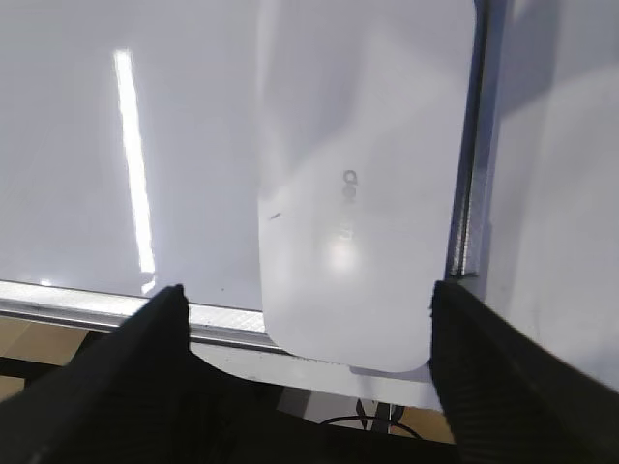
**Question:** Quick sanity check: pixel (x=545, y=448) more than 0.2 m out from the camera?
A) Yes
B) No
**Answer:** B

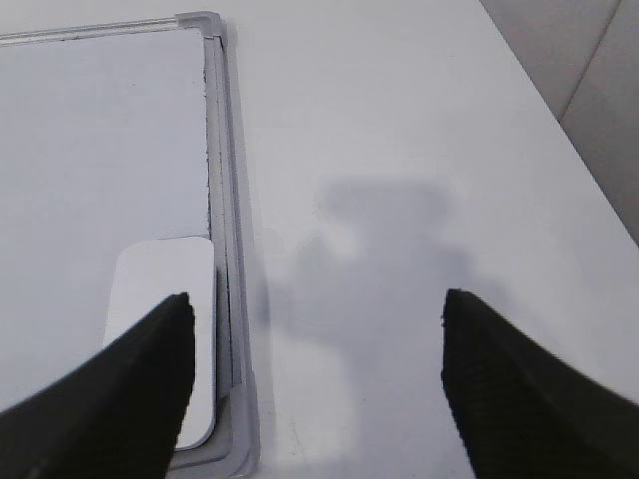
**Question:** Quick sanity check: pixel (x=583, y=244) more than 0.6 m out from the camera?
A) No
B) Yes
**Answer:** A

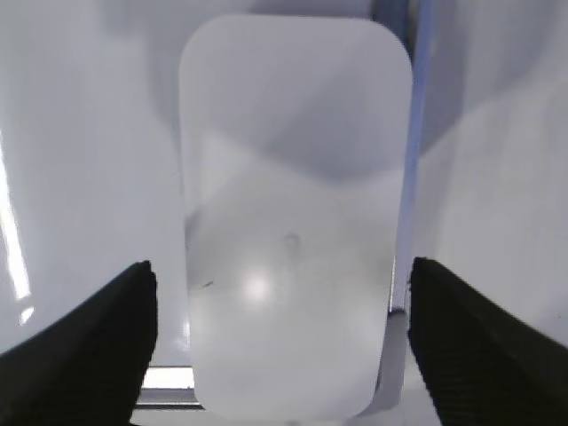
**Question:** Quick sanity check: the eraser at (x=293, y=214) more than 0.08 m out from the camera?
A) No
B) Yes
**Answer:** B

